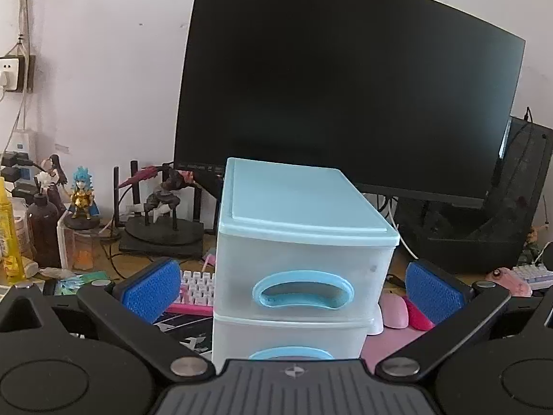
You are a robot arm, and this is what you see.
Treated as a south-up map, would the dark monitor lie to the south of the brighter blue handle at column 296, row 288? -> yes
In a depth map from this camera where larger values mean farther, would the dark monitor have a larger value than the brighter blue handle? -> yes
